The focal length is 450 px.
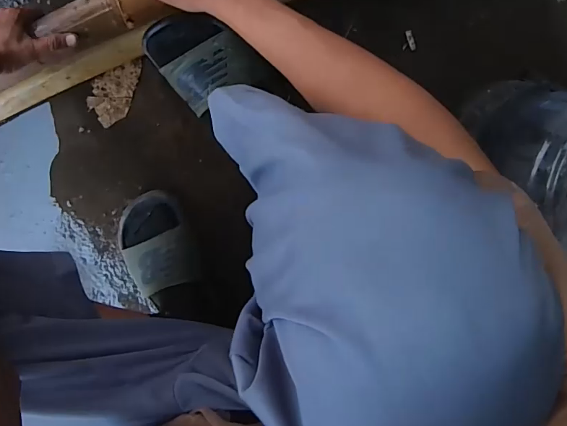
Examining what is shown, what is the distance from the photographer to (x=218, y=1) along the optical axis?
1.375ft

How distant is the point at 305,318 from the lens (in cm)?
14.0

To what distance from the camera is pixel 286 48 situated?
0.395m

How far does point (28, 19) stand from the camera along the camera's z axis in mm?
459

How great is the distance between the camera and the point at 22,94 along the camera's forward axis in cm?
53.7

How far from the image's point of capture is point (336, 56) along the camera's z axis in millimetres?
373

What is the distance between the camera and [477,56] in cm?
64.8

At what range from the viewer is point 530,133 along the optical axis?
431 millimetres

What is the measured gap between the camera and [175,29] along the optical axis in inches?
20.38
